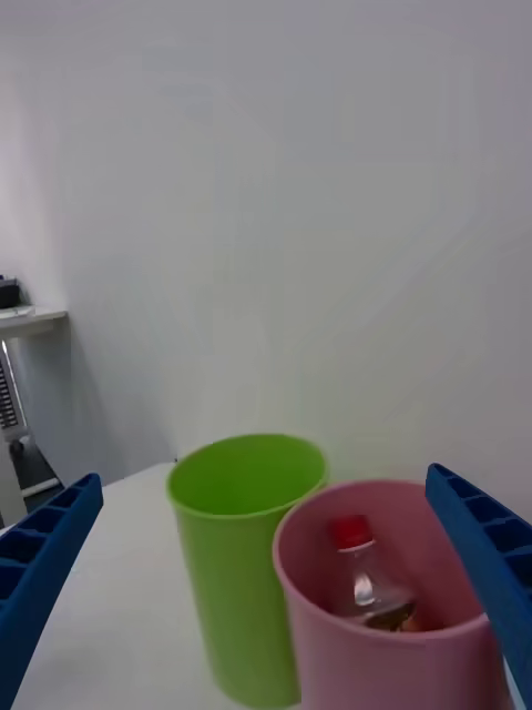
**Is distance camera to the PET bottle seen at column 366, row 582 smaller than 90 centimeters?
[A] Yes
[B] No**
A

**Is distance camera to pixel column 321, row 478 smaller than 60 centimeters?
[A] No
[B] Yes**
B

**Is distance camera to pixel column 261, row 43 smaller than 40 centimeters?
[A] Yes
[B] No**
B

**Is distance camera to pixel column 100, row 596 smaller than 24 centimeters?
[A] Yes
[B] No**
B

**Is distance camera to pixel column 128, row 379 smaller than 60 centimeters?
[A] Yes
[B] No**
B

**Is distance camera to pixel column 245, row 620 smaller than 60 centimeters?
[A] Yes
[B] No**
A

